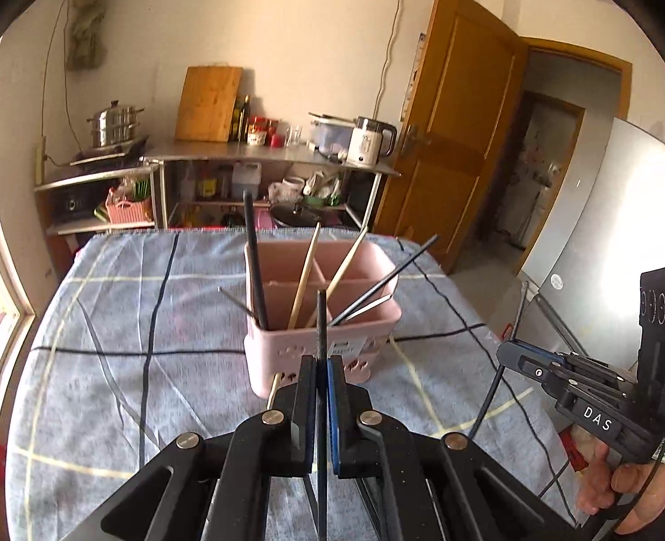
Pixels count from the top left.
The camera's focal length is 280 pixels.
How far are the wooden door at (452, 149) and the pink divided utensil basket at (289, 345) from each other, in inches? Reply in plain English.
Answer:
The real-world distance between the wooden door at (452, 149) and the pink divided utensil basket at (289, 345) is approximately 62.8 inches.
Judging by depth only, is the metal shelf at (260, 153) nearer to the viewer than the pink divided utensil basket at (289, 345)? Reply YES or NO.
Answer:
NO
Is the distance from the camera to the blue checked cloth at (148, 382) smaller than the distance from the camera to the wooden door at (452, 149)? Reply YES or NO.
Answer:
YES
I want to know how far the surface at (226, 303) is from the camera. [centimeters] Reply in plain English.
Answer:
From the lens, the surface at (226, 303) is about 37.2 centimeters away.
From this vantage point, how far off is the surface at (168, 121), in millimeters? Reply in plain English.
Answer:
Seen from the camera, the surface at (168, 121) lies at a depth of 1178 millimeters.
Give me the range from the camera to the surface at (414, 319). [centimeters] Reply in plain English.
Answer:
The camera is separated from the surface at (414, 319) by 43.6 centimeters.
